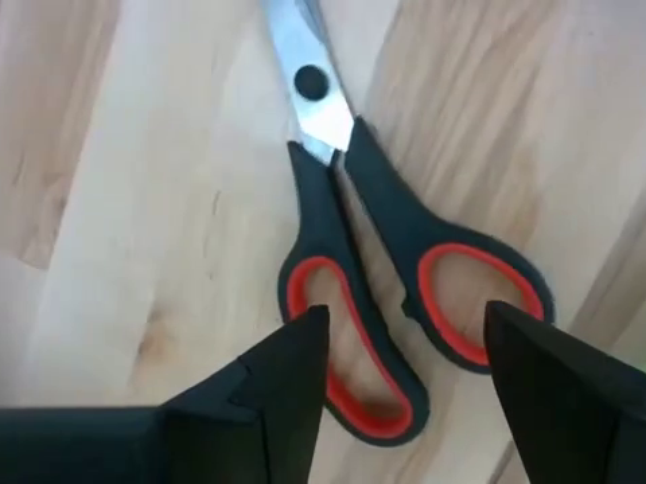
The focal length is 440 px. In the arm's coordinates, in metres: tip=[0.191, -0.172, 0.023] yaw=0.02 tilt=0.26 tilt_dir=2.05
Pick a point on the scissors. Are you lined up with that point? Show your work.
Scissors: pixel (420, 237)
Where the gripper would land: (409, 294)
Gap right in the image ≈ 0.003 m
Gap up in the image ≈ 0.019 m
Image right, in the arm's axes = (cos(yaw), sin(yaw)) = (cos(0.02), sin(0.02)) = (1.000, 0.020)
Image up, in the arm's axes = (-sin(yaw), cos(yaw)) = (-0.020, 1.000)
Move = gap right * image right + gap up * image up = 0.003 * (1.000, 0.020) + 0.019 * (-0.020, 1.000) = (0.003, 0.019) m
New position = tip + move = (0.191, -0.172) + (0.003, 0.019) = (0.194, -0.153) m
Distance to move = sqrt(0.003^2 + 0.019^2) = 0.019 m
Lined up (within 0.02 m)? 0.019 < 0.02, so yes
